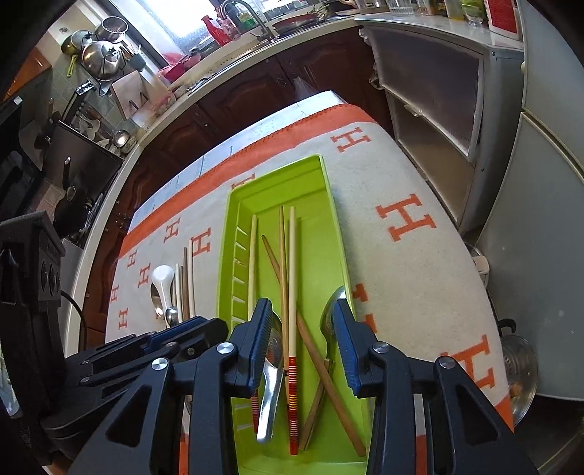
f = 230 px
Give me the depth of the spot at pixel (410, 108). I need it in centimeters.

~56.1 cm.

distance camera the spot at pixel (179, 309)
I need it in centimeters.

~26.2 cm.

The spot at pixel (204, 254) vs the spot at pixel (297, 105): is the first one nearer the camera?

Yes.

Which is further off, the spot at pixel (202, 344) or the spot at pixel (249, 363)?

The spot at pixel (202, 344).

